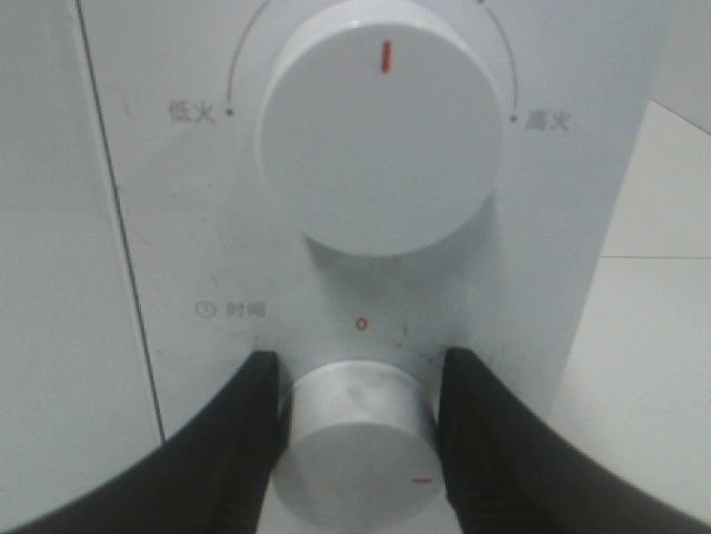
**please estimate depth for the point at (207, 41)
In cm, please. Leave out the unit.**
8.8

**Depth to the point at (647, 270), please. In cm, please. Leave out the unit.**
40.6

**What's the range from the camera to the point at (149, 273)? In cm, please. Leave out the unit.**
11.0

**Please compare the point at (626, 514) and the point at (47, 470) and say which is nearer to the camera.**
point at (626, 514)

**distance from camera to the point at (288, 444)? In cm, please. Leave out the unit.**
11.4

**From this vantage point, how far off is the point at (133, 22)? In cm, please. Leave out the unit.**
8.7

